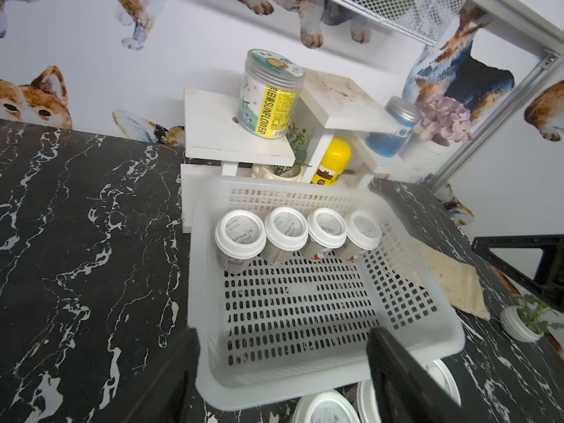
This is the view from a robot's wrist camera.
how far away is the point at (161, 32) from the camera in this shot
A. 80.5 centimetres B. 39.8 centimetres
B
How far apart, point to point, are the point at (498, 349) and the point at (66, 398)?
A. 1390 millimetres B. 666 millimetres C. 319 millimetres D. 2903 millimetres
B
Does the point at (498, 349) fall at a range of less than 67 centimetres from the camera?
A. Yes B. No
A
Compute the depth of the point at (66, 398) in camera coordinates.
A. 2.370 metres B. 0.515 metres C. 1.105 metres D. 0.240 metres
D
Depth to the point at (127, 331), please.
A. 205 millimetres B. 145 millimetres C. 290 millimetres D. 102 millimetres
C
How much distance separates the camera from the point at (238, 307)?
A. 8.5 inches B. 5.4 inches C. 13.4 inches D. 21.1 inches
C
